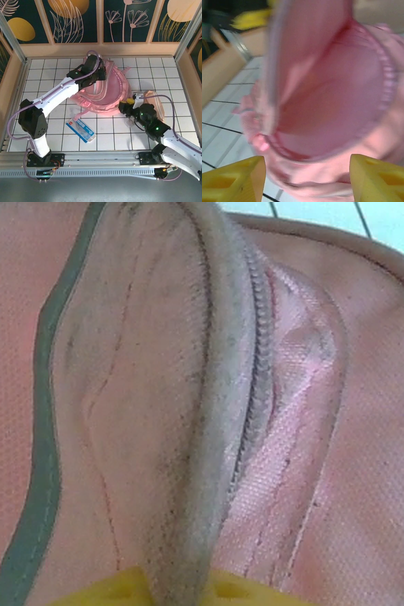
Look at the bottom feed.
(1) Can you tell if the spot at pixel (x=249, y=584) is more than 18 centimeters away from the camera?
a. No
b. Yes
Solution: a
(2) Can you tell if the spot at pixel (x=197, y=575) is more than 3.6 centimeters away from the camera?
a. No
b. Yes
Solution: b
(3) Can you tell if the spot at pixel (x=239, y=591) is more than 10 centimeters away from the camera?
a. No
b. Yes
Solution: a
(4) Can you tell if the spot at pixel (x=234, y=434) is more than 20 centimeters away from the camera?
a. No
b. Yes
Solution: a
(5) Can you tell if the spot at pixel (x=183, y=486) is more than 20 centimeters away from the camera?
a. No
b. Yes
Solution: a
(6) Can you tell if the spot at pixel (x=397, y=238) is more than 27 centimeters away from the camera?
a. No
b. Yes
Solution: b
